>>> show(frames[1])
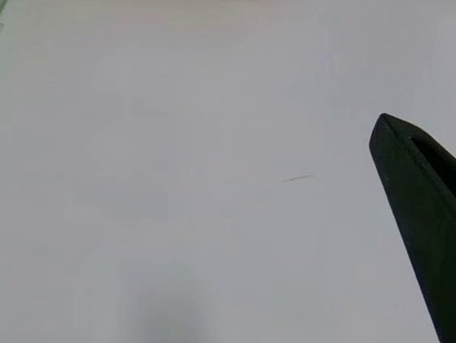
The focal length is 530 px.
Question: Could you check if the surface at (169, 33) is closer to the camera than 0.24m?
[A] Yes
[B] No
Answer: B

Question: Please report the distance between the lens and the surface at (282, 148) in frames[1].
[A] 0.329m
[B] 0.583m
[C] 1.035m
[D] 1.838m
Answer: A

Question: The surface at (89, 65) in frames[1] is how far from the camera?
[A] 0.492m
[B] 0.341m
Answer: B

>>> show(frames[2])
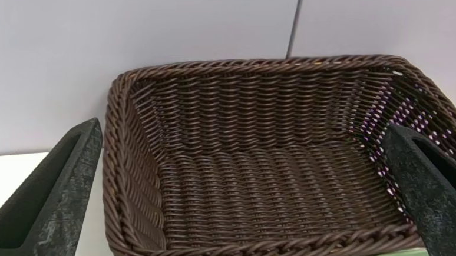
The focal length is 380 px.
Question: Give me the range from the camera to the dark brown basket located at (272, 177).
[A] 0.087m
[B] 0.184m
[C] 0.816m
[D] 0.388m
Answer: D

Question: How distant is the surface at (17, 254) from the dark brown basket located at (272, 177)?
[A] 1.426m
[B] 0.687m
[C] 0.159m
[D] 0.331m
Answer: D

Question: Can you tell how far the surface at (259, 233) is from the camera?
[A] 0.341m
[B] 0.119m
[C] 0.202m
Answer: A

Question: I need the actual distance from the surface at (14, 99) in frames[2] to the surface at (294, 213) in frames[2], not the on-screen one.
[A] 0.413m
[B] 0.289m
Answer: B

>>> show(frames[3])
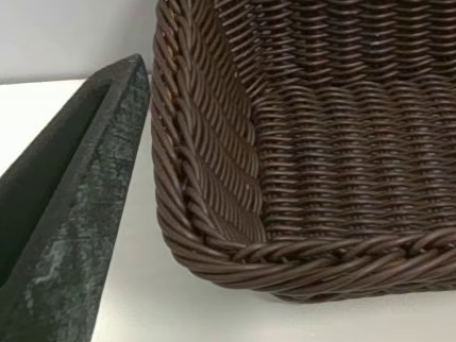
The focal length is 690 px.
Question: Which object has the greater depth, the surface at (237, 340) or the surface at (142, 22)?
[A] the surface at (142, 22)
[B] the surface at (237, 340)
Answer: A

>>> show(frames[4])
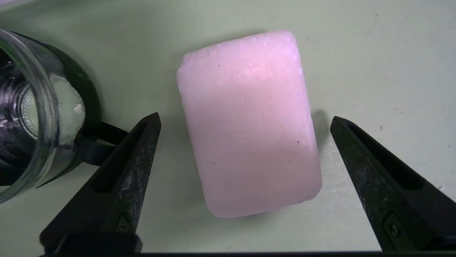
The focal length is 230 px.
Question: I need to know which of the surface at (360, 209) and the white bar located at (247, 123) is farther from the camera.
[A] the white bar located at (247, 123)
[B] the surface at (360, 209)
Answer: B

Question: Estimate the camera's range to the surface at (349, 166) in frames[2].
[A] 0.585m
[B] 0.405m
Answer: B

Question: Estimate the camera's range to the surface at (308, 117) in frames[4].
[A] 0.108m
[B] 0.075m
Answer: A

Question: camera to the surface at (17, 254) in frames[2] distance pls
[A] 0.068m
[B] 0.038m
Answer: A

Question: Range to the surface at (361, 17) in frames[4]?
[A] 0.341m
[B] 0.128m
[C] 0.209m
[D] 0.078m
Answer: B

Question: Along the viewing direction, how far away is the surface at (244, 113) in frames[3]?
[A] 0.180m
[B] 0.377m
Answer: B

